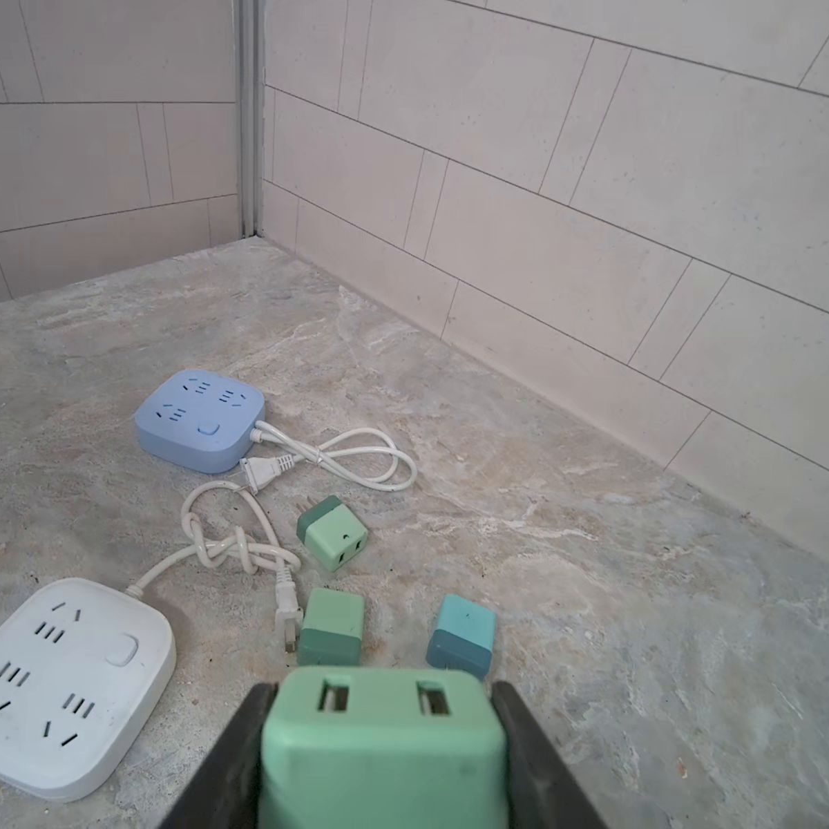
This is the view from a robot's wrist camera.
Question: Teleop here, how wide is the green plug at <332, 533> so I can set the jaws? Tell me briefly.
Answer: I'd estimate 4.4 cm.

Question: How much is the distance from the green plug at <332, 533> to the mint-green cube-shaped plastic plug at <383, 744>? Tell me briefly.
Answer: Estimated: 29.7 cm.

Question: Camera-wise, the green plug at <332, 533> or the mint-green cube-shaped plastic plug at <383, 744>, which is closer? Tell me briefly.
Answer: The mint-green cube-shaped plastic plug is nearer.

